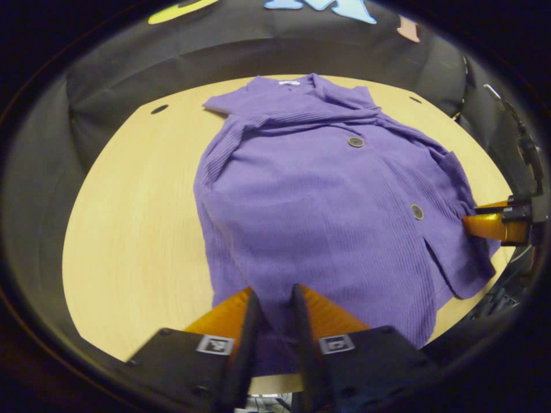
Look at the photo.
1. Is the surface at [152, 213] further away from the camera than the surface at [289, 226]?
yes
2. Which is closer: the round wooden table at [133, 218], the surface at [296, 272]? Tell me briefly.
The nearer one is the surface at [296, 272].
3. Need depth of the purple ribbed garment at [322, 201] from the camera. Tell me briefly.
About 18.8cm from the camera.
